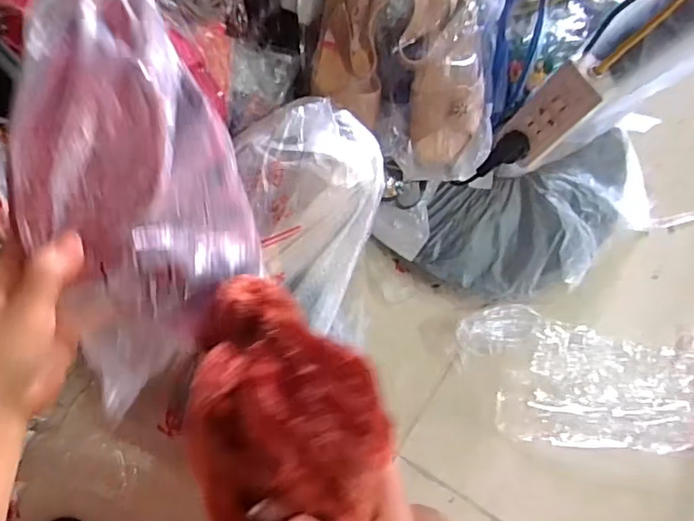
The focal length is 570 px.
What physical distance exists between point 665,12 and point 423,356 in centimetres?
51.5

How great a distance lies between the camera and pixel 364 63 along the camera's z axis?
741mm

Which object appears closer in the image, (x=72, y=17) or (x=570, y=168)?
(x=72, y=17)

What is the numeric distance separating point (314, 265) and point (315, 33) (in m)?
0.308

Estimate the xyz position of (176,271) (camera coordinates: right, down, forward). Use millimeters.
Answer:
(-108, 7, 345)

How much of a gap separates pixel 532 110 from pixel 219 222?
0.445 metres

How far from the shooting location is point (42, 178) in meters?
0.311

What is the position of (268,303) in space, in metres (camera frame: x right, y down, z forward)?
(-0.045, 0.025, 0.315)

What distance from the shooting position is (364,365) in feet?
0.915

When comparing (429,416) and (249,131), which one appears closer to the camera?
(249,131)

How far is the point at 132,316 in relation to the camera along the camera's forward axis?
0.338 metres

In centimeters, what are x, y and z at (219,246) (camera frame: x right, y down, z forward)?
(-8.6, -0.9, 36.9)

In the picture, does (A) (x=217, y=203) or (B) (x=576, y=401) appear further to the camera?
(B) (x=576, y=401)

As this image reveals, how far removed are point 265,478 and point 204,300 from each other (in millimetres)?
147

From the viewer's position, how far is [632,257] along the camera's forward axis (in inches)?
38.44

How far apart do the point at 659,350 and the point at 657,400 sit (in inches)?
3.34

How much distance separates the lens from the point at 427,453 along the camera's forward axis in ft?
2.872

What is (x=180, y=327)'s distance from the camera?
1.172ft

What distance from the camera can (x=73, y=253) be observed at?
0.312 meters

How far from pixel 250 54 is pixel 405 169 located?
0.831 feet

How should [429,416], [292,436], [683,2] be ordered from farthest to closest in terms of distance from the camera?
1. [429,416]
2. [683,2]
3. [292,436]

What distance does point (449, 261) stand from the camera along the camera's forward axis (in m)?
0.892

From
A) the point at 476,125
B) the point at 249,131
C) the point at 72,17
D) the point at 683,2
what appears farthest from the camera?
the point at 476,125
